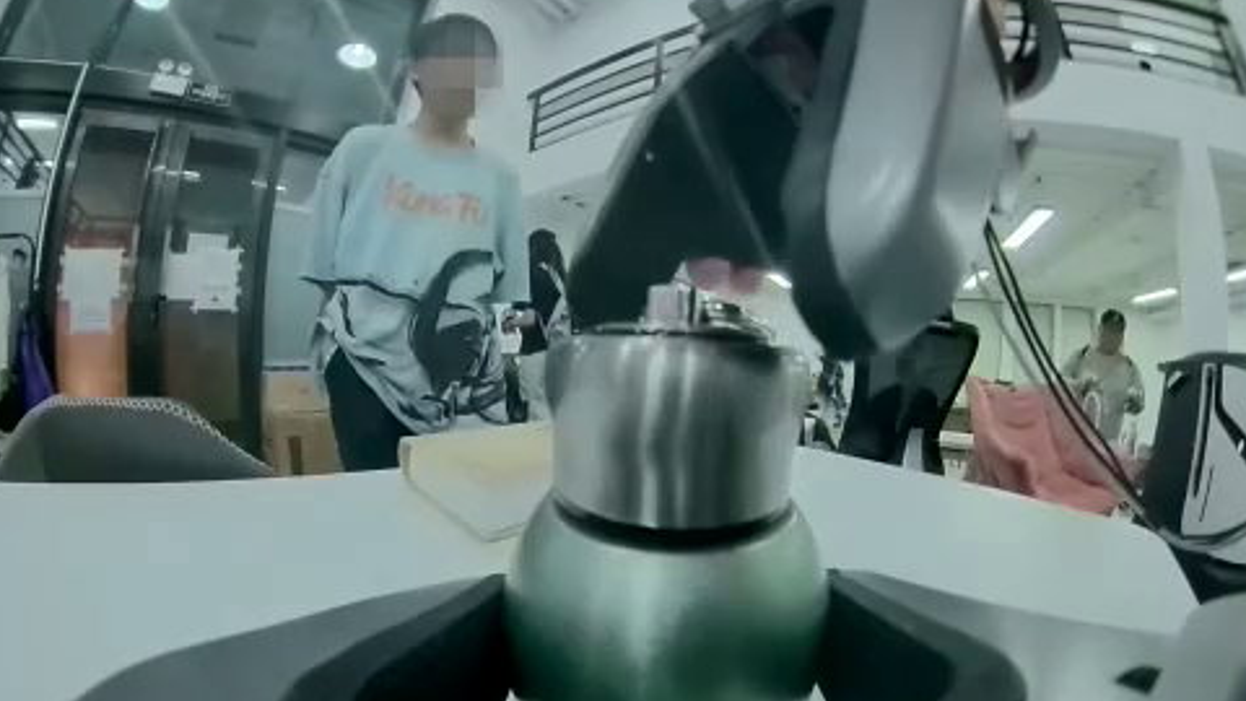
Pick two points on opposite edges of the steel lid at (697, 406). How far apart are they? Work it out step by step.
Physical span ≈ 4.8 cm
Edges: (556, 406), (803, 406)
Span in the image = 803 − 556 = 247 px
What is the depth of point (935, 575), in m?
0.204
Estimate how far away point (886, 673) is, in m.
0.063
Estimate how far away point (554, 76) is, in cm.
339.9
